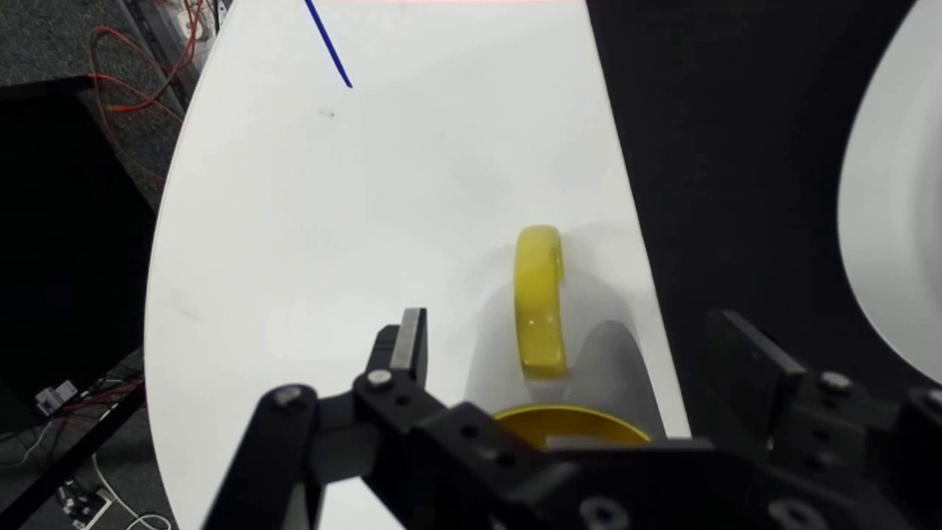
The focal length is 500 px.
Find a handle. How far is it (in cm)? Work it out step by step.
Position in the image: (539, 302)
Endpoints: (514, 304), (559, 302)
Apparent span = sqrt((559 - 514)^2 + (304 - 302)^2) = 45 px
Physical span: about 1.5 cm
Depth = focal length * physical span / apparent span = 500 * 1.5 / 45 = 16.7 cm
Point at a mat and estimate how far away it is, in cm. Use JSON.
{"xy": [736, 148], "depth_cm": 20.8}
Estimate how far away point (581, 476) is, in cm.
8.0
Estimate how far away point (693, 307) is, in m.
0.245
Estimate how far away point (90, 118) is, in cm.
99.5
